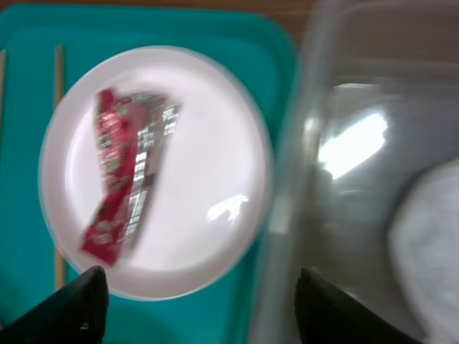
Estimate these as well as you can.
| the teal plastic tray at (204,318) along-axis offset from the gripper tips | 9cm |
| lateral and vertical TCP move to the teal plastic tray | 0cm to the right and 12cm down |
